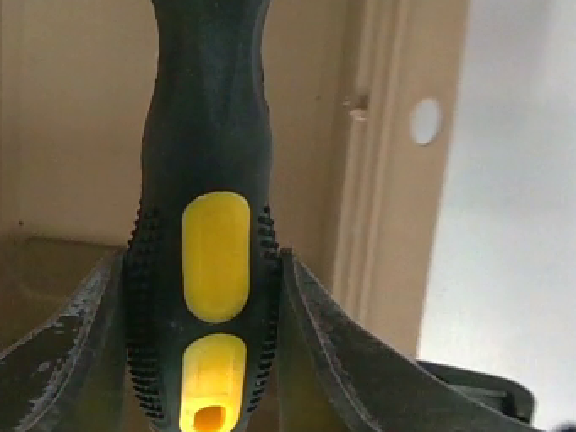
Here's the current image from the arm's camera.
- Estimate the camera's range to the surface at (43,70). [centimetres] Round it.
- Somewhere near 41 centimetres.
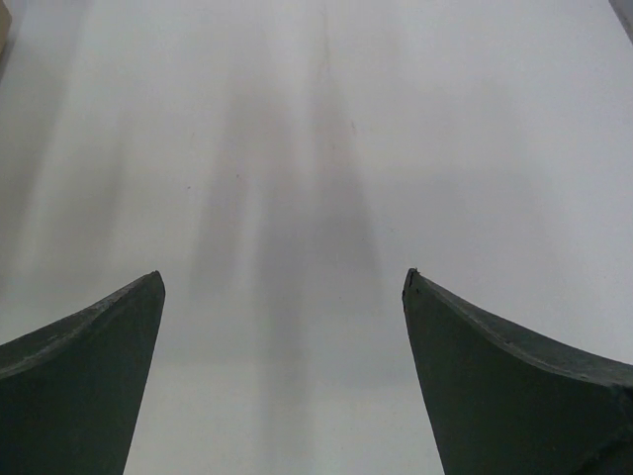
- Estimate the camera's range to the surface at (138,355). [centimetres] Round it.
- Somewhere near 12 centimetres.
